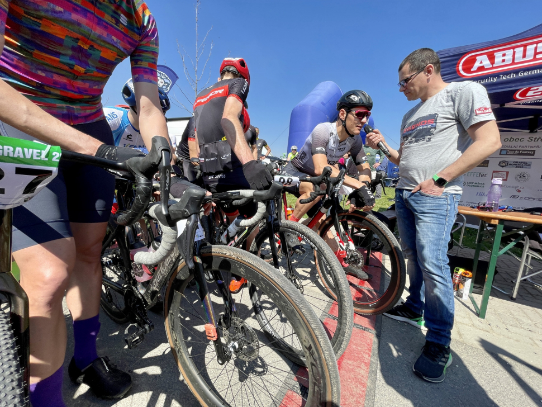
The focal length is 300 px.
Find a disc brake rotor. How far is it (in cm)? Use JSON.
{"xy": [242, 340], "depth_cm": 95.6}
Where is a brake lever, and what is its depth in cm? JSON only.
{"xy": [165, 181], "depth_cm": 67.1}
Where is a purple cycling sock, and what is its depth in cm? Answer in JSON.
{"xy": [85, 341], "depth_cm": 103.6}
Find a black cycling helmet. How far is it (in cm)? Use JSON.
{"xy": [353, 103], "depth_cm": 181.1}
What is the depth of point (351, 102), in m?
1.820
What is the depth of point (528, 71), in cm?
212.0
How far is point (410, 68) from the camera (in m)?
1.403
